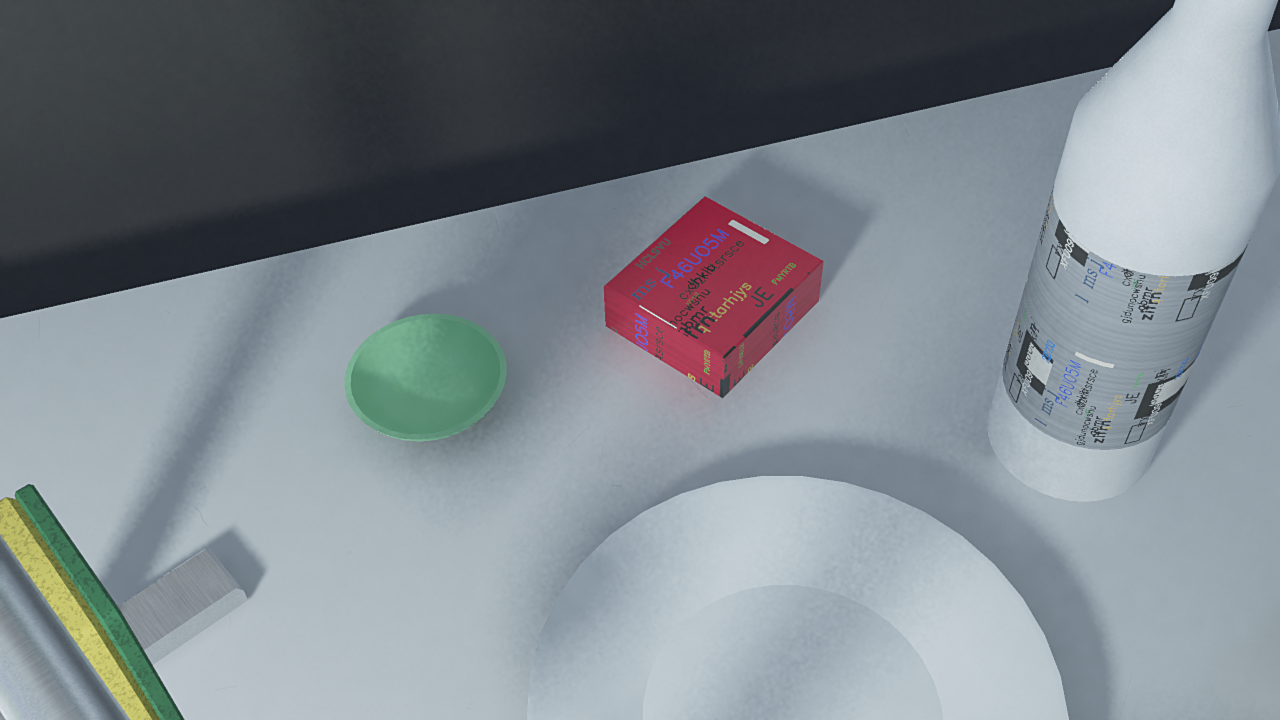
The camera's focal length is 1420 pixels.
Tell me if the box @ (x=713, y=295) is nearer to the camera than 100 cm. Yes.
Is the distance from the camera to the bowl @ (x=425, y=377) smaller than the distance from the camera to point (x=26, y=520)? No.
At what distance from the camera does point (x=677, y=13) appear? 84.9 cm.
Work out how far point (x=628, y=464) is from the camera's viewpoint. 66.4 cm.
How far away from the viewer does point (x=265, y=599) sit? 62.1 cm.
